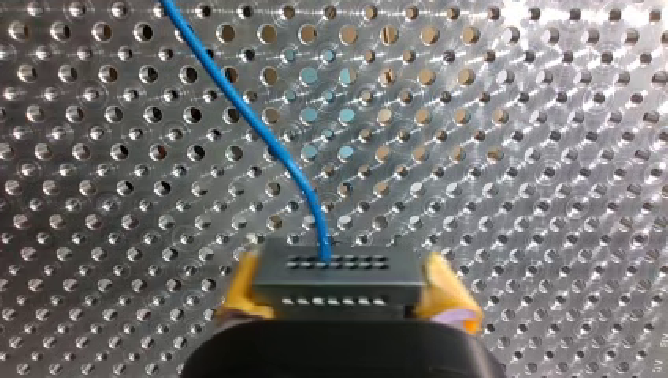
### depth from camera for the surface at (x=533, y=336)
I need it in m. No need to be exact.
0.30m

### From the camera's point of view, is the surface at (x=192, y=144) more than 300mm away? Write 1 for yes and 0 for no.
0

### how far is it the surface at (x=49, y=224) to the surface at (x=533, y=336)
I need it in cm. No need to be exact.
29cm

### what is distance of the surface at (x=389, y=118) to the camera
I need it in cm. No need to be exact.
25cm

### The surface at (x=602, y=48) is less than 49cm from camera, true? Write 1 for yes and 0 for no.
1

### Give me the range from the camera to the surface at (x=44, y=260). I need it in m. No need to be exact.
0.27m

